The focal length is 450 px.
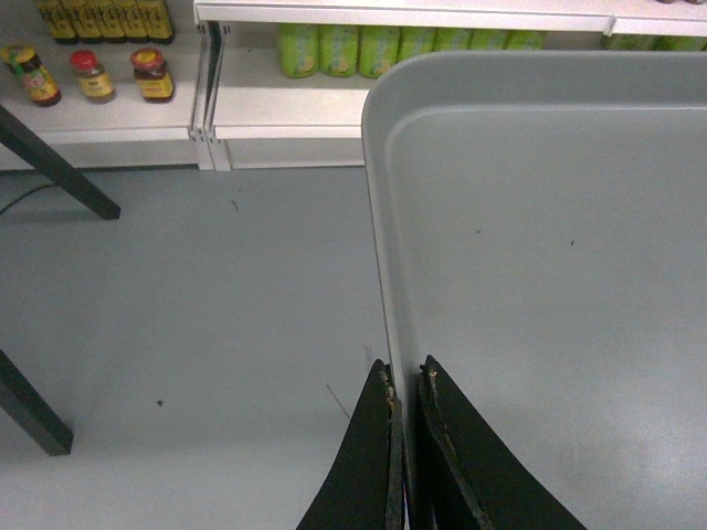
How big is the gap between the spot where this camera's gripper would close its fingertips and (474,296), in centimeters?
3.2

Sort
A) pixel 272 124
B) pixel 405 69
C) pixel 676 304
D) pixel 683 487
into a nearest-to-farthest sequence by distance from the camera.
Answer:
pixel 683 487, pixel 676 304, pixel 405 69, pixel 272 124

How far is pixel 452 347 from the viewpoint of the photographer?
109 mm

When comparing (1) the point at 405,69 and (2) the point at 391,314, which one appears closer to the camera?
(2) the point at 391,314

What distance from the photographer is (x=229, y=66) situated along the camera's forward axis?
3.879 ft

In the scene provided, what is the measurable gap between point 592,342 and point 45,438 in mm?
945

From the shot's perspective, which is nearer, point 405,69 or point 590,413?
point 590,413

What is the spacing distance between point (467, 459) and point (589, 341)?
0.197 feet

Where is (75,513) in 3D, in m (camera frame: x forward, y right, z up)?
(0.775, -0.497, -0.423)

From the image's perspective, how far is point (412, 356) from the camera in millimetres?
107

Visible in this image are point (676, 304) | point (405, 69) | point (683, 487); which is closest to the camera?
point (683, 487)

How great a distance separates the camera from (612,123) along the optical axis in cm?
15.5

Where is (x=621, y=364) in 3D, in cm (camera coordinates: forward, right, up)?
(10.8, 6.4, -2.3)

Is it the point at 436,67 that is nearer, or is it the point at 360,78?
the point at 436,67

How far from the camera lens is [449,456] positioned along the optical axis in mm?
75

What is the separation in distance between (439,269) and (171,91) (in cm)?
116.5

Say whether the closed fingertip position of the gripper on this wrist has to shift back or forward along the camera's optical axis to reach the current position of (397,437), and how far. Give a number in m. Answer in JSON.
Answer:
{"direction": "back", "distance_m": 0.024}

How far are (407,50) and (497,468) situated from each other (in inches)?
48.27

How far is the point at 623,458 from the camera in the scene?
0.097 meters

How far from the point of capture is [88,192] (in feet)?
3.217

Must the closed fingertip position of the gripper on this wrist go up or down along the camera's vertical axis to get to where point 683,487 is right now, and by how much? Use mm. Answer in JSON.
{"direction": "down", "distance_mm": 25}

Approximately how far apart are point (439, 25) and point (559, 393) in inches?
39.59

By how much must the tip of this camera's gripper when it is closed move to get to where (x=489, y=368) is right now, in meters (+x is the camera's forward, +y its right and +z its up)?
(0.007, 0.022, 0.000)

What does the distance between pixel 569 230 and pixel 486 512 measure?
94mm

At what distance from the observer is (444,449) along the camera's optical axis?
0.250ft

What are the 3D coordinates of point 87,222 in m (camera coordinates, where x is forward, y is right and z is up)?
(1.101, -0.674, 0.127)

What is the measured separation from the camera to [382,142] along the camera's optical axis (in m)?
0.142
